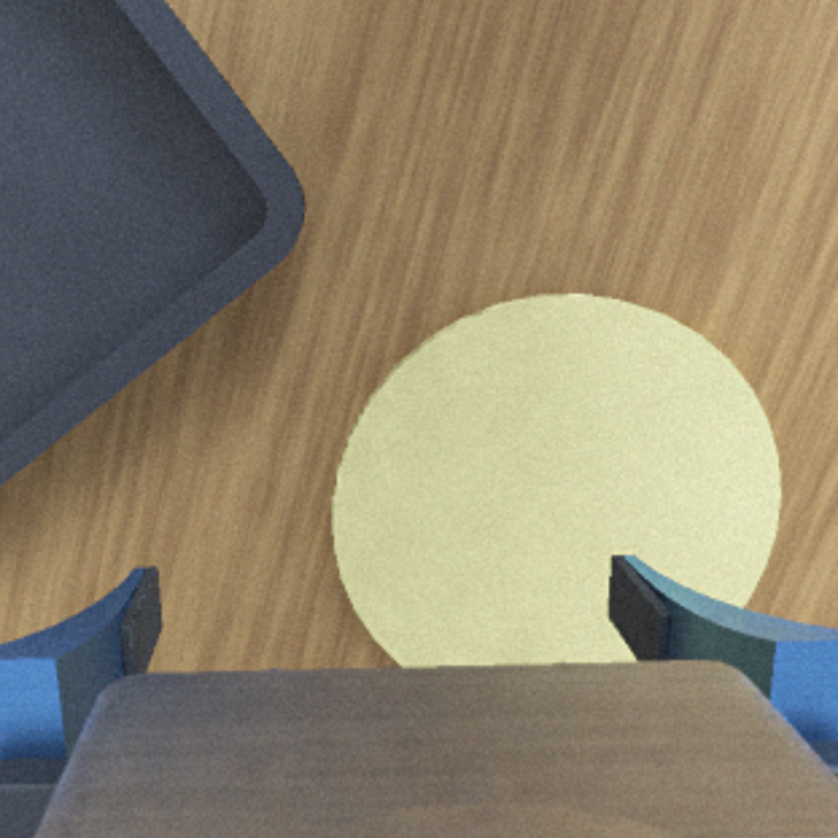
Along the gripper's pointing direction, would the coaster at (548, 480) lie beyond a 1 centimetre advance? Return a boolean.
true
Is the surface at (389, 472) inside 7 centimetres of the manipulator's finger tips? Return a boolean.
true
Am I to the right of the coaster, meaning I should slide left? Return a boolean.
false
